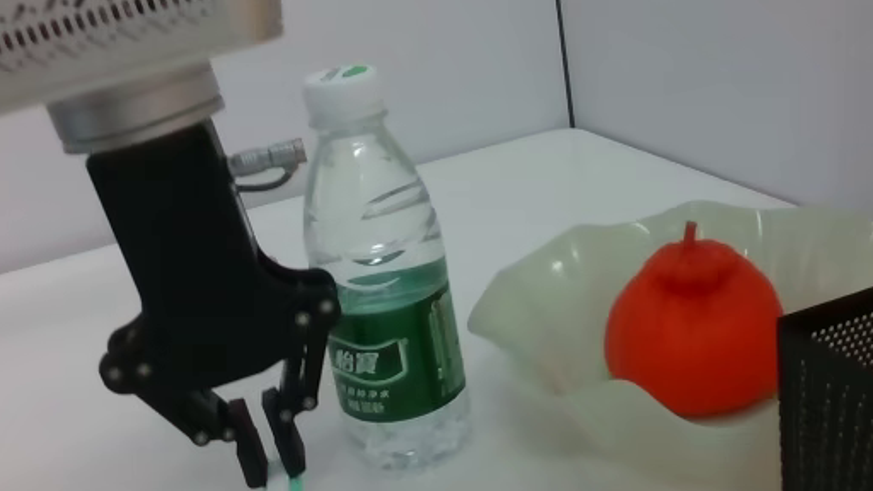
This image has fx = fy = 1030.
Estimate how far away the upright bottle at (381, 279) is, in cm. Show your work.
Physical span ≈ 17.9 cm
Endpoints: (337, 69), (421, 466)
Span in pixels = √((421 − 337)² + (466 − 69)²) = 406 px
Depth = focal length × physical span / span in pixels = 1030 × 17.9 / 406 = 45.4 cm
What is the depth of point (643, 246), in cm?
56.2
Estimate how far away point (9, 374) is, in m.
0.625
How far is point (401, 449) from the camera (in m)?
0.462
